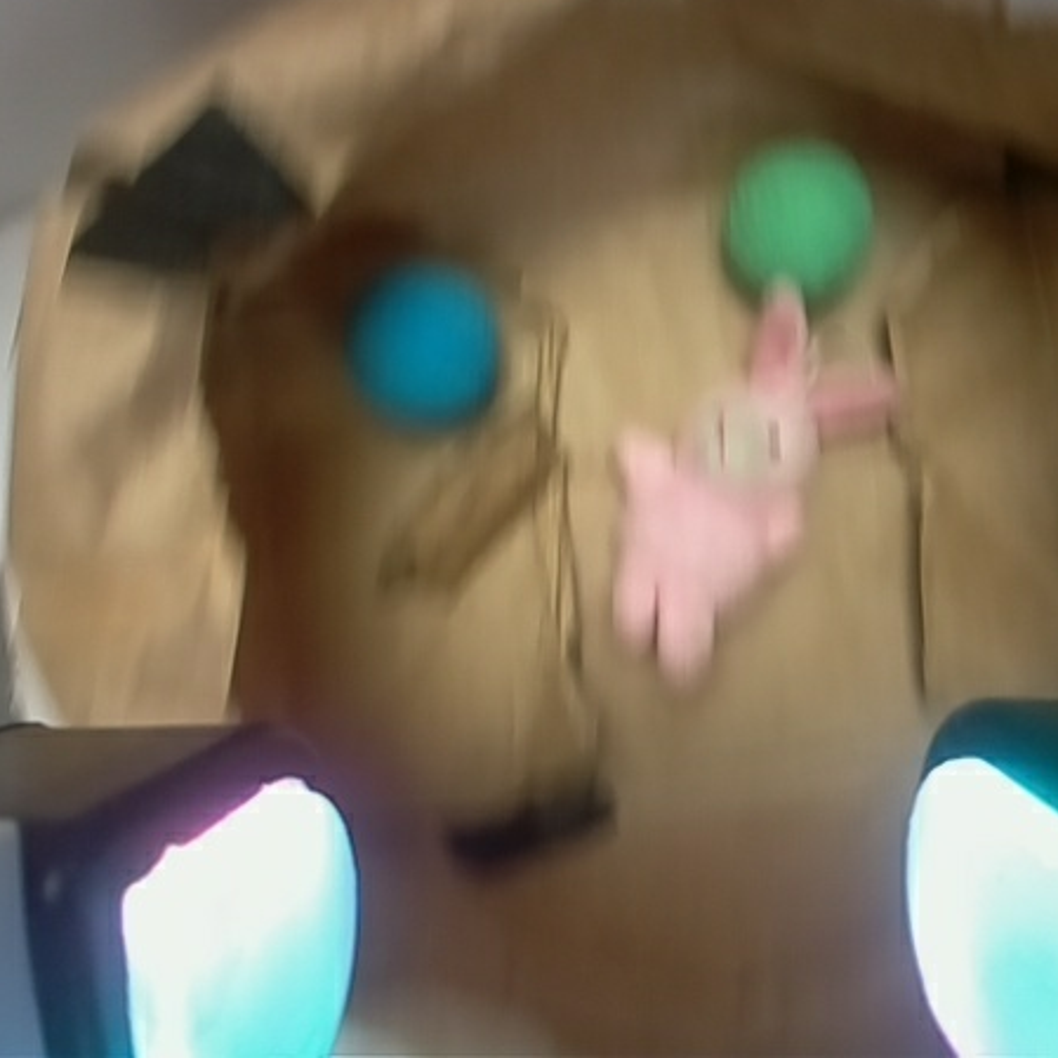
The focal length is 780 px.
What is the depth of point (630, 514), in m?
0.206
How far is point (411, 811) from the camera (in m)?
0.221
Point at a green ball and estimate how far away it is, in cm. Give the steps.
Position in the image: (799, 215)
Edge pixels: (727, 206), (872, 234)
Size in the image = √((872 - 727)² + (234 - 206)²) = 148 px
Physical size ≈ 3.9 cm
Distance from the camera = focal length · physical size / size in the image = 780 · 3.9 / 148 = 20.6 cm
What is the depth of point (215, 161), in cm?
12.0
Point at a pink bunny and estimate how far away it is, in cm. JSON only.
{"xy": [719, 493], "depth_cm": 19.8}
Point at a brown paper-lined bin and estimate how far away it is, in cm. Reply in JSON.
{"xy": [118, 517], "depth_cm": 12.3}
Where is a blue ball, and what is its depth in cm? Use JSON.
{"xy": [422, 345], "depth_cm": 18.8}
